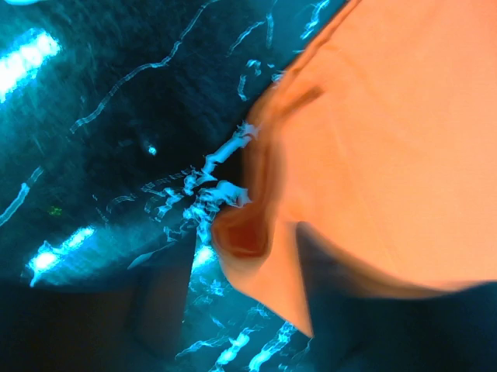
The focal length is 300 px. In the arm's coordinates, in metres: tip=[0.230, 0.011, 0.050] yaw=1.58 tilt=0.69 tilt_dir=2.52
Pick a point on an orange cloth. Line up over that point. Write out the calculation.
Orange cloth: pixel (373, 151)
Spot straight below the gripper: (215, 199)
Offset right in the picture ≈ 0.127 m
Offset up in the picture ≈ 0.021 m
Picture right, in the arm's axes = (cos(yaw), sin(yaw)) = (cos(1.58), sin(1.58)) = (-0.009, 1.000)
Picture up, in the arm's axes = (-sin(yaw), cos(yaw)) = (-1.000, -0.009)
Move = offset right * picture right + offset up * picture up = 0.127 * (-0.009, 1.000) + 0.021 * (-1.000, -0.009) = (-0.022, 0.127) m
New position = tip + move = (0.230, 0.011) + (-0.022, 0.127) = (0.208, 0.138) m
Distance to move = sqrt((-0.022)^2 + 0.127^2) = 0.129 m
Lined up to begin with (within 0.02 m)? 0.129 >= 0.02, so no
